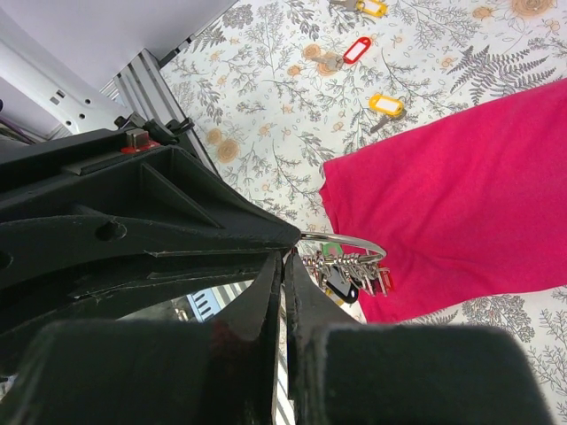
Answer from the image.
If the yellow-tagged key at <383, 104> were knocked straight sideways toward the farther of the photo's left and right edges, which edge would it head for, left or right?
Left

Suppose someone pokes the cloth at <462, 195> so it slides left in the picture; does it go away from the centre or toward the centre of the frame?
Toward the centre

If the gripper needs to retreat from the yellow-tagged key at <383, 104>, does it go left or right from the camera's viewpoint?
Left

